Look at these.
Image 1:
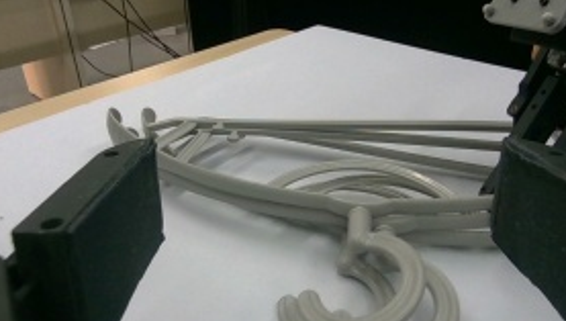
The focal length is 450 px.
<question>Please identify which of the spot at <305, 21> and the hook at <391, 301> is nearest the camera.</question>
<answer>hook at <391, 301></answer>
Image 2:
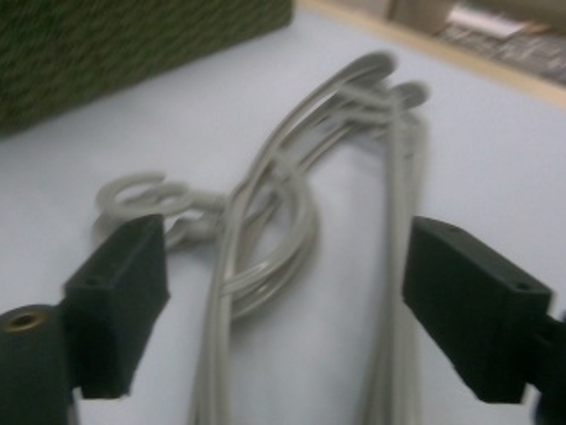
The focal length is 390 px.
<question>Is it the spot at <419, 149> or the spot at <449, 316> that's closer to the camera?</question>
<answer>spot at <449, 316></answer>
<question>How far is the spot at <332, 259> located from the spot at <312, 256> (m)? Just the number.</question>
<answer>0.013</answer>
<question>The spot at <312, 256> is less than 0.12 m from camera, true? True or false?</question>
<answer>false</answer>
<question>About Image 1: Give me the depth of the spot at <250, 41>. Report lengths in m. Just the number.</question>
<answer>0.717</answer>
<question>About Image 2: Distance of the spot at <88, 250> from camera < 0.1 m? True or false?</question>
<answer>false</answer>
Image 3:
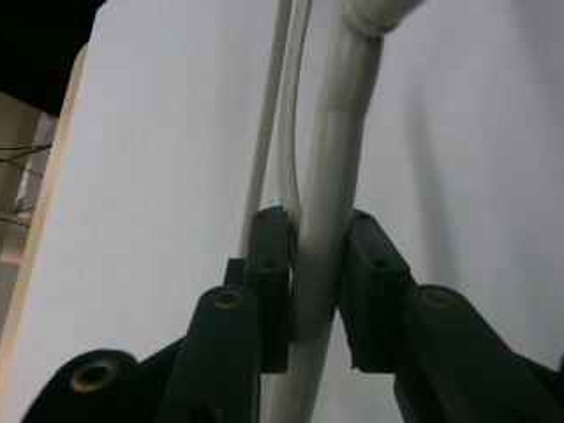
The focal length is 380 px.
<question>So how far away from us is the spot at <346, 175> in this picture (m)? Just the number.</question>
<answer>0.085</answer>
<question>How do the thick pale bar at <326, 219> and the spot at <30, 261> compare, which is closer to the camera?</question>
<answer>thick pale bar at <326, 219></answer>
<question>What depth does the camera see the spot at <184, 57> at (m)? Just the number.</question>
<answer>0.329</answer>
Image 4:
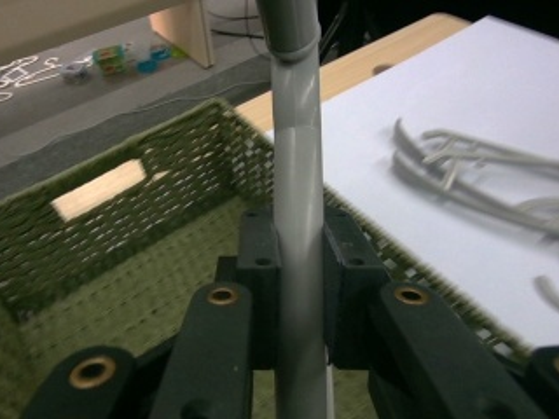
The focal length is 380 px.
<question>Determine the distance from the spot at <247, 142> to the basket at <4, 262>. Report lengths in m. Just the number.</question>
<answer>0.231</answer>
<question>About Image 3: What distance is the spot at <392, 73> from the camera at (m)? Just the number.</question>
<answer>0.195</answer>
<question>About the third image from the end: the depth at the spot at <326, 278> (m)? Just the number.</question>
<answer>0.244</answer>
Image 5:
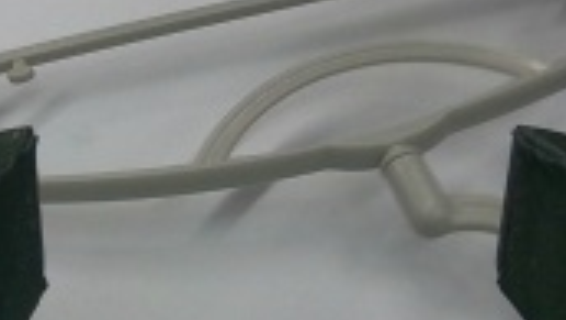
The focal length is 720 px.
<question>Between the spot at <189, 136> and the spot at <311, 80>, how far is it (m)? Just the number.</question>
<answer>0.056</answer>
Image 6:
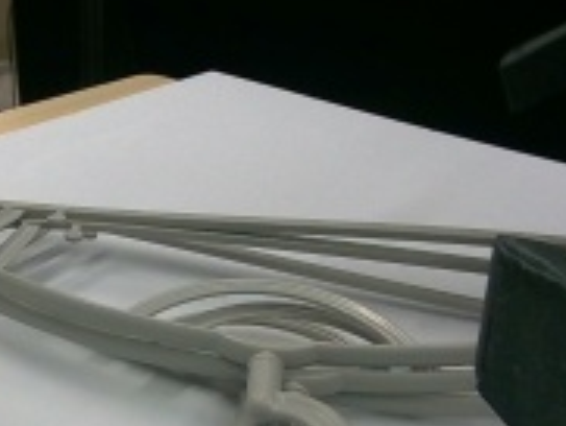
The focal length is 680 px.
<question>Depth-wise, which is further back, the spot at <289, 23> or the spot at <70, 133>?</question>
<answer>spot at <289, 23></answer>
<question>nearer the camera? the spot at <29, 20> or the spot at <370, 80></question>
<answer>spot at <370, 80></answer>
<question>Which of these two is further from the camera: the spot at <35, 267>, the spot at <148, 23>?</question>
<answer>spot at <148, 23></answer>
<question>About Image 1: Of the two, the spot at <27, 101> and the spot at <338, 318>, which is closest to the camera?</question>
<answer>spot at <338, 318></answer>
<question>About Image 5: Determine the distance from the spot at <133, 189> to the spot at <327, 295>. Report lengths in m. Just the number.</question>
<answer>0.075</answer>
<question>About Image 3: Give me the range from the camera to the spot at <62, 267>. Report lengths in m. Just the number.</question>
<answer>0.344</answer>
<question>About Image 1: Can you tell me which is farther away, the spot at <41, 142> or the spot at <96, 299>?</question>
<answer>spot at <41, 142></answer>
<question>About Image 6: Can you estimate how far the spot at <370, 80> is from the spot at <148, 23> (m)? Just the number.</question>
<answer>0.562</answer>
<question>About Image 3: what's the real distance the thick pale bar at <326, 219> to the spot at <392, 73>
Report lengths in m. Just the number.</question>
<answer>0.138</answer>
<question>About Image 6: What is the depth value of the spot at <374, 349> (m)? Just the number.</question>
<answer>0.279</answer>
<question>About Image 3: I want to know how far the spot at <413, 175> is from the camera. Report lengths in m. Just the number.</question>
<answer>0.171</answer>
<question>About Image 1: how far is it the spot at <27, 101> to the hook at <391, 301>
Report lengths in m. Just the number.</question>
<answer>2.194</answer>
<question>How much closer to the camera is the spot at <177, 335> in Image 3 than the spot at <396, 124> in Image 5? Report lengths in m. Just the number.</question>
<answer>0.043</answer>
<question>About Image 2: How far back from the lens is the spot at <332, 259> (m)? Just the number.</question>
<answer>0.254</answer>
